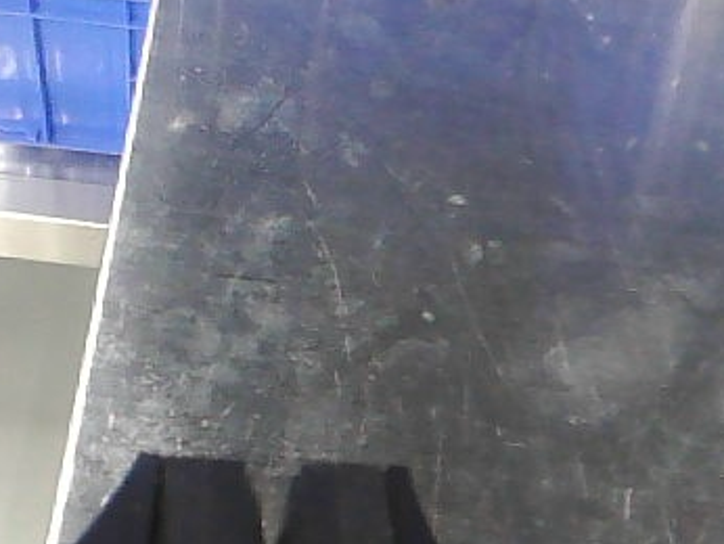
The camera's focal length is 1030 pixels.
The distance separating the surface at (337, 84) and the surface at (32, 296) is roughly 38in.
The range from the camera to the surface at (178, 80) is 12in.
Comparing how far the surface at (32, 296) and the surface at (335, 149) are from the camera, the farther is the surface at (32, 296).
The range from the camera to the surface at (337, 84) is 12in.
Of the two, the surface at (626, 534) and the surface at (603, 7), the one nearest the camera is the surface at (626, 534).
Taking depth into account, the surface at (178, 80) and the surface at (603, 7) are 6in apart.
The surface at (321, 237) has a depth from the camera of 11in.
